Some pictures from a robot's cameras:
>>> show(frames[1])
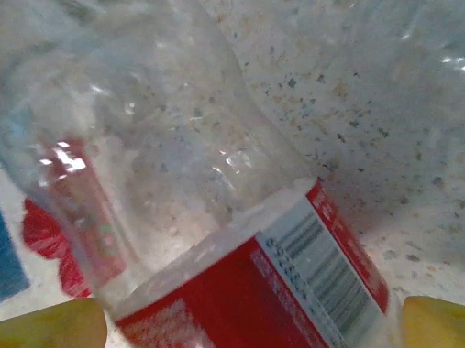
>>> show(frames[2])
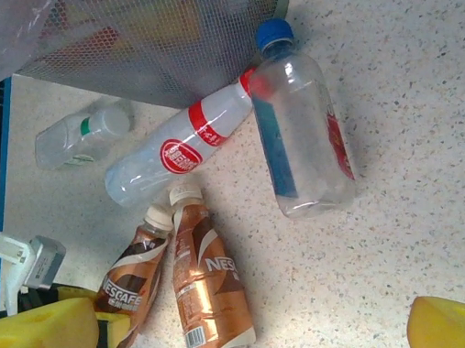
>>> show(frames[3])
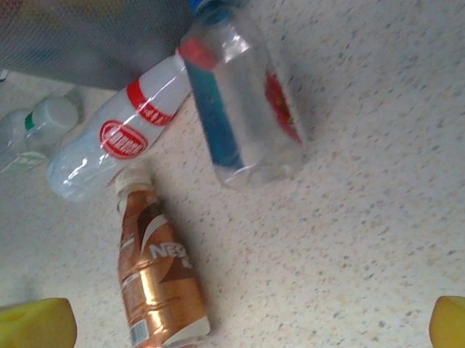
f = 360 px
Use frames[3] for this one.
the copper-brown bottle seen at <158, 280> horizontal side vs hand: left
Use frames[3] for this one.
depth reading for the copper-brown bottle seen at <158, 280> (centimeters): 26
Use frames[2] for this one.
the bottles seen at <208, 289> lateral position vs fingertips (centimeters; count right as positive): -3
